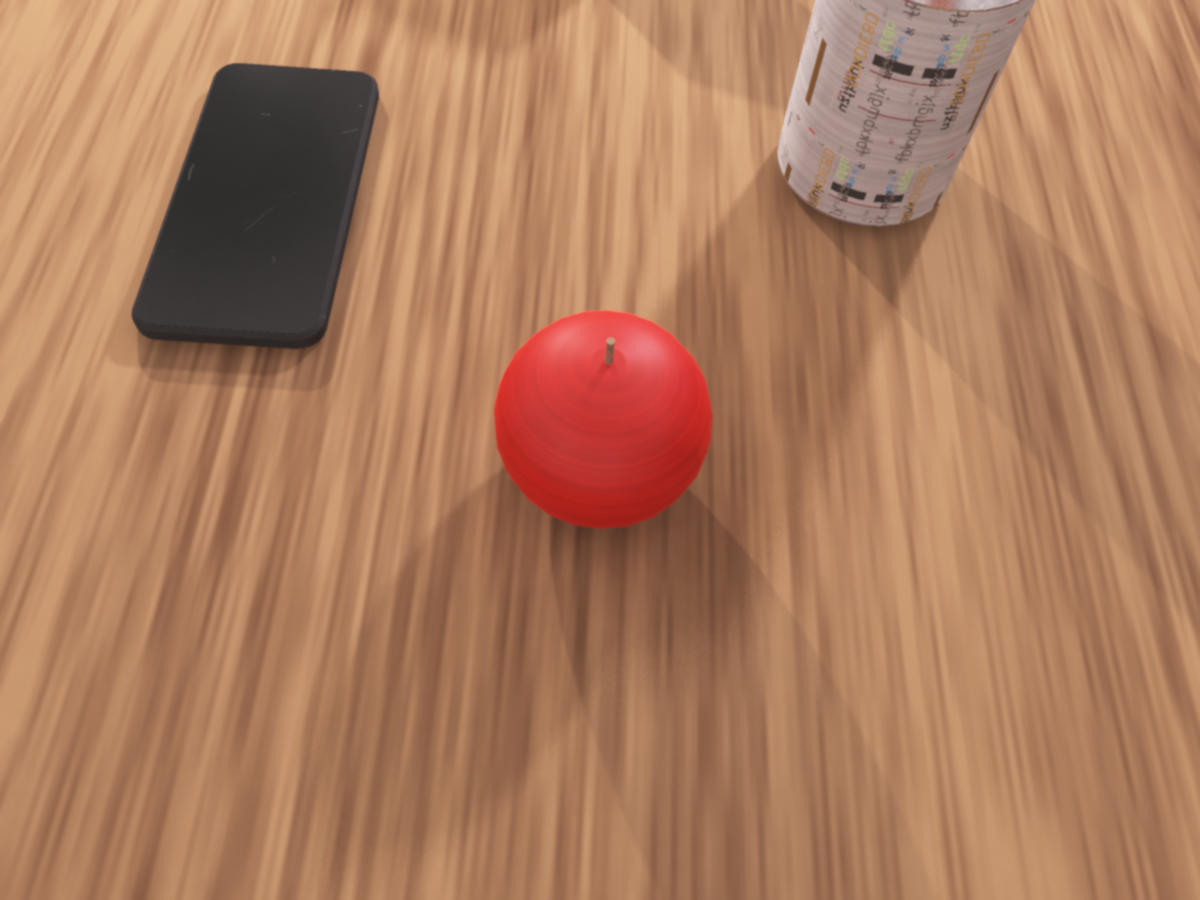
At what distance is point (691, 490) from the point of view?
0.362 meters

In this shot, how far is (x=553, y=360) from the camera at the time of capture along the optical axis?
1.021 feet

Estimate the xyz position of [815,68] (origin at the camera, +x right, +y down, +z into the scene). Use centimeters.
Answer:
(8.1, -14.3, 38.7)

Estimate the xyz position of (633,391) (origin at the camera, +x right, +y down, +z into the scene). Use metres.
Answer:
(0.010, -0.017, 0.305)

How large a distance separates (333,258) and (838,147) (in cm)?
19.9

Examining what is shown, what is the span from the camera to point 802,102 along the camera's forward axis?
0.404m

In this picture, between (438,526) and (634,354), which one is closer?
(634,354)

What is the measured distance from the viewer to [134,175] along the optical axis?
42.4 centimetres

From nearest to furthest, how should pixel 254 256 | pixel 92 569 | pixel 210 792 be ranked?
pixel 210 792 < pixel 92 569 < pixel 254 256

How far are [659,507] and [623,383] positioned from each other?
43mm

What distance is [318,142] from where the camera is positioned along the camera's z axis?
1.403 ft

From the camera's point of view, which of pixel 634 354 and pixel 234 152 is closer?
pixel 634 354

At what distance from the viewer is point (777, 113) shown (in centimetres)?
46.2

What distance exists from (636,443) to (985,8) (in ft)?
0.613

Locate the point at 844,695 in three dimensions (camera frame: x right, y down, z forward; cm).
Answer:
(7.8, 7.8, 32.7)

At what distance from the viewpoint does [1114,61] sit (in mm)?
492

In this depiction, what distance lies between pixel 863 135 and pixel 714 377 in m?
0.107

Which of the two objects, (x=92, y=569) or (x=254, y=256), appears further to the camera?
(x=254, y=256)

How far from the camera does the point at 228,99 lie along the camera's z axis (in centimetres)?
43.8

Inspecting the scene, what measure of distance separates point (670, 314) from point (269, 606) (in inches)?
7.19

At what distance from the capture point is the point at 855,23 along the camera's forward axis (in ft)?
1.172

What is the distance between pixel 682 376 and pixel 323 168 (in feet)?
0.646

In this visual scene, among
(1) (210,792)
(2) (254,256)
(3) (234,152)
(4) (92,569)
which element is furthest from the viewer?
(3) (234,152)
